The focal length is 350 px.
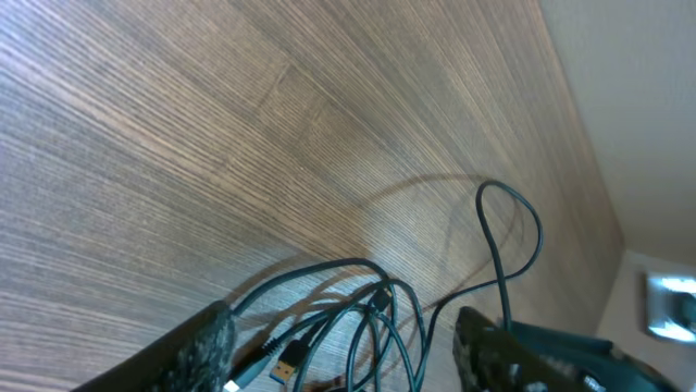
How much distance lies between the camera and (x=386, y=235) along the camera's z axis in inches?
12.58

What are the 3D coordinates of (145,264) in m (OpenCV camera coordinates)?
(-0.116, 0.038, 0.199)

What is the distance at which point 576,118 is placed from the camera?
0.54 meters

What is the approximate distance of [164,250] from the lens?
0.20 metres

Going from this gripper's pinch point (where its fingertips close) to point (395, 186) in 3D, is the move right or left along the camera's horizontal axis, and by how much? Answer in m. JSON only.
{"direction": "right", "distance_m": 0.042}

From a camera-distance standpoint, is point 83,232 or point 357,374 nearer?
point 83,232

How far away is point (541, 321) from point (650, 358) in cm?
38.1

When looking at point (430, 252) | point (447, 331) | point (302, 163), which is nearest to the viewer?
point (302, 163)

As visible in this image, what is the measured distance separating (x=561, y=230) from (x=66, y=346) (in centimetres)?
64.1

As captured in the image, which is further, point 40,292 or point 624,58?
point 624,58

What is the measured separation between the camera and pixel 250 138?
0.743ft

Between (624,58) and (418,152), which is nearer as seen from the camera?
(418,152)

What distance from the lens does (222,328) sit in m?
0.09

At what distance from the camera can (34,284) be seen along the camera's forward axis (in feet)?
0.56

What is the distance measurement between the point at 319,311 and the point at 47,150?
0.669 ft

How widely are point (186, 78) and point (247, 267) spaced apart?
12.4 centimetres

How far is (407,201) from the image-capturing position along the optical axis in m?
0.33

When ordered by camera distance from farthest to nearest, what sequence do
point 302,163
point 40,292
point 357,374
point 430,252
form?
point 430,252, point 357,374, point 302,163, point 40,292

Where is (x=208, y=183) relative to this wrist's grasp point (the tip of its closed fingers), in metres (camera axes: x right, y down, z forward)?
(-0.085, -0.042, 0.119)

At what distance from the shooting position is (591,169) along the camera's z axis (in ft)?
2.03

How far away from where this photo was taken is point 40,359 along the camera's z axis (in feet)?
0.58

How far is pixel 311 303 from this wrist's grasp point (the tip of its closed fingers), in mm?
192

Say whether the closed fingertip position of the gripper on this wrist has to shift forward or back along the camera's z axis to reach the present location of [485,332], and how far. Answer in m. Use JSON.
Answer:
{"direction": "back", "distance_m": 0.018}

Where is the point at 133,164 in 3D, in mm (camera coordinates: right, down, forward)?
(-116, -17, 188)

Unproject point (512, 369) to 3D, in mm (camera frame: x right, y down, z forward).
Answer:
(30, 32, 65)

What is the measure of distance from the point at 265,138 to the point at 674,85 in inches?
20.12

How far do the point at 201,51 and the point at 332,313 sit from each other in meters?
0.21
